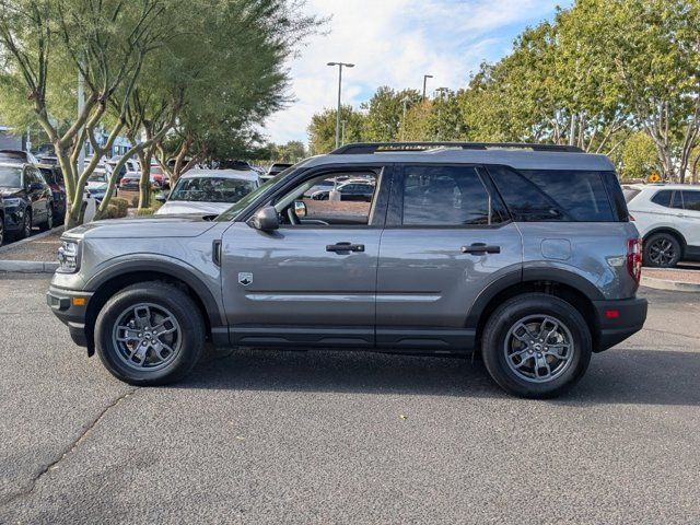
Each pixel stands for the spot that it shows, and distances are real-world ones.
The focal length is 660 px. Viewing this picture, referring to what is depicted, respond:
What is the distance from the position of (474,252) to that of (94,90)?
35.5 feet

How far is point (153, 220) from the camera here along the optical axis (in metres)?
5.42

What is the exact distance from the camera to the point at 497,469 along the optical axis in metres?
3.84

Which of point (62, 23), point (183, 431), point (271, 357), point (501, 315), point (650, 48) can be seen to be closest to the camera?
point (183, 431)

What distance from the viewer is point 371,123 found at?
192 feet

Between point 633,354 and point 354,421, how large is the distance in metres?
3.44

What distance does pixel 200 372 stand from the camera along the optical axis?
220 inches

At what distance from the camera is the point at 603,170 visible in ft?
16.7

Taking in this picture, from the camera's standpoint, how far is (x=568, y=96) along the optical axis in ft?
71.1

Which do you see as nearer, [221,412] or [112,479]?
[112,479]

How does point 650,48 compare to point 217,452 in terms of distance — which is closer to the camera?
point 217,452

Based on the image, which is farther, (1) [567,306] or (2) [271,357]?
(2) [271,357]

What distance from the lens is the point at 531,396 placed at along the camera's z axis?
509 centimetres

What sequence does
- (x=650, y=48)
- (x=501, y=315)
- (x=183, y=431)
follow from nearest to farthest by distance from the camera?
(x=183, y=431), (x=501, y=315), (x=650, y=48)

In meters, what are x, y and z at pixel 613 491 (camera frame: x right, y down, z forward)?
(1.44, 1.26, 3.60)

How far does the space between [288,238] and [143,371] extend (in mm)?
1539

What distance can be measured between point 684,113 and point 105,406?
826 inches

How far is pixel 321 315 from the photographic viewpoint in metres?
5.04

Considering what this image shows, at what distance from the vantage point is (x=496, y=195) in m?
5.12

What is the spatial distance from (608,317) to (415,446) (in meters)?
1.95

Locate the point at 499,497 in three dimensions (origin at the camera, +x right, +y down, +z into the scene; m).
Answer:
(0.80, 1.25, 3.50)

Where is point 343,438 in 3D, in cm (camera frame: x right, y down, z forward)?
(-4, 113, 423)

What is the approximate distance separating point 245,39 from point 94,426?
41.6 ft
